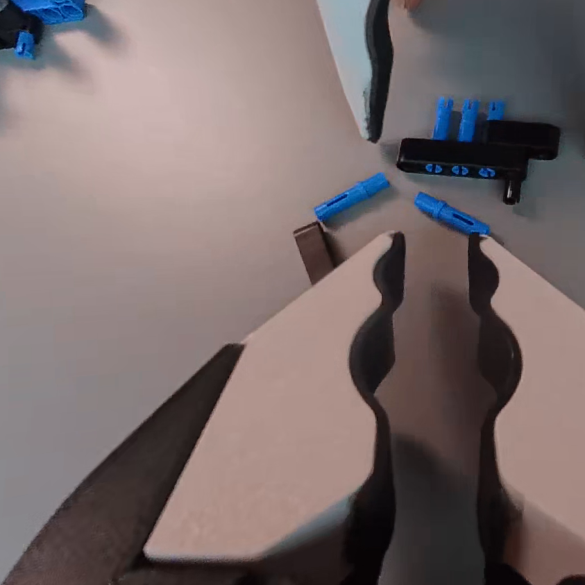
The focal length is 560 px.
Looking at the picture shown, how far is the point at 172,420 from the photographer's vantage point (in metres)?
0.088

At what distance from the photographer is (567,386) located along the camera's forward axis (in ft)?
0.259

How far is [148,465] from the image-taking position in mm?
81

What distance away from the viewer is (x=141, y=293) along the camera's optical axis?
191 millimetres

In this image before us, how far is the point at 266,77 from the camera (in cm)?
19.8

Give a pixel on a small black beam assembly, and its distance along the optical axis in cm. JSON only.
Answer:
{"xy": [476, 156], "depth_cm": 15.4}

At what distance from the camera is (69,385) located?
191mm

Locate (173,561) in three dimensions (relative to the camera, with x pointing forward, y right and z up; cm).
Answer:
(6.9, -1.2, -3.1)

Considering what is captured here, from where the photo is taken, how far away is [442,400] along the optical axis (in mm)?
147

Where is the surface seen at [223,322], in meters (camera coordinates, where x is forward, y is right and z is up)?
(0.178, -0.018, -0.009)

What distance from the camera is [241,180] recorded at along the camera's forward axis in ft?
0.624

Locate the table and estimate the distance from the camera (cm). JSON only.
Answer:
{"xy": [62, 348], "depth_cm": 19.6}
